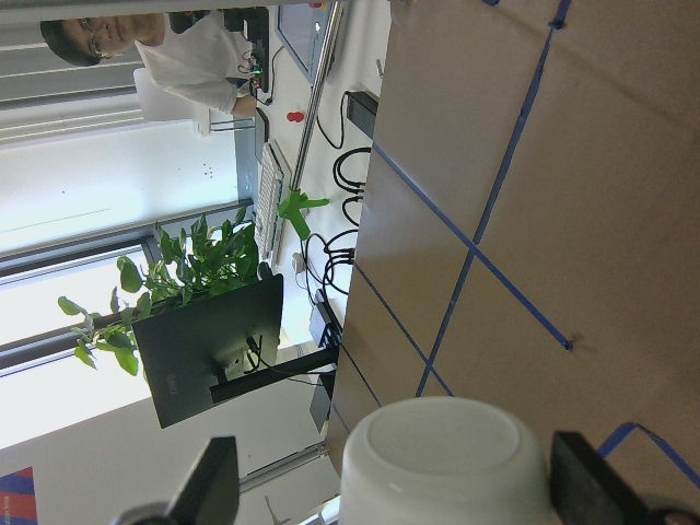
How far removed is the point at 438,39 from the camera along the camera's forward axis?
0.552 metres

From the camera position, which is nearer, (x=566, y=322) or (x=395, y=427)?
(x=395, y=427)

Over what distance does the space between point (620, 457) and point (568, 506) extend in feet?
1.392

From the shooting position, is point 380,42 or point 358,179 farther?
point 358,179

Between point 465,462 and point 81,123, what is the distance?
12.172 feet

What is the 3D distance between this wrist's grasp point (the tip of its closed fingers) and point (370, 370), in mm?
833

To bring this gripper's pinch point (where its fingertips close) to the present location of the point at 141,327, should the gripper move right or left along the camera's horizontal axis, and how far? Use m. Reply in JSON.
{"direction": "left", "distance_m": 0.423}

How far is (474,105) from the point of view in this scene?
20.91 inches

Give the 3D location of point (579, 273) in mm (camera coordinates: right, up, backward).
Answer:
(207, -13, -470)

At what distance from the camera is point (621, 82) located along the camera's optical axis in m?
0.384

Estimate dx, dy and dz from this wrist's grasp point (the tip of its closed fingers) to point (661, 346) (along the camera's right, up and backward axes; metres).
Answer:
(0.240, -0.011, -0.255)

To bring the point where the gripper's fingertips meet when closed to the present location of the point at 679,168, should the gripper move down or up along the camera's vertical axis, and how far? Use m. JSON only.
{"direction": "up", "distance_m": 0.126}

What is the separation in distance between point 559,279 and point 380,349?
0.471m

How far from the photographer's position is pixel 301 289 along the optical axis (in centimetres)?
141.7

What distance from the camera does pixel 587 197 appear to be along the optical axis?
439 millimetres

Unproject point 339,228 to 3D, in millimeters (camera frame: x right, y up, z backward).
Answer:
(-35, 67, -1082)

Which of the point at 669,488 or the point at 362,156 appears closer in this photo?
the point at 669,488

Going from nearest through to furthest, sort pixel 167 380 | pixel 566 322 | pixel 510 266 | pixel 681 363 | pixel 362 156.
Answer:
pixel 681 363
pixel 566 322
pixel 510 266
pixel 362 156
pixel 167 380

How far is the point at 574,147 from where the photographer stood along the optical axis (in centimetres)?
43.6

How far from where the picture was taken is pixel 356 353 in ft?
3.341

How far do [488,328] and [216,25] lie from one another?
1.266 metres

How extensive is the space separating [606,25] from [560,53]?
0.045 m

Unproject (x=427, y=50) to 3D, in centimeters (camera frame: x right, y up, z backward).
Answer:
(8.1, 23.7, -57.4)

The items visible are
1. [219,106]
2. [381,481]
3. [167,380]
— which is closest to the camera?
[381,481]

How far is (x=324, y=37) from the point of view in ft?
2.783

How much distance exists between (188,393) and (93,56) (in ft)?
2.906

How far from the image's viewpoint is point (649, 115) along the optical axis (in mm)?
373
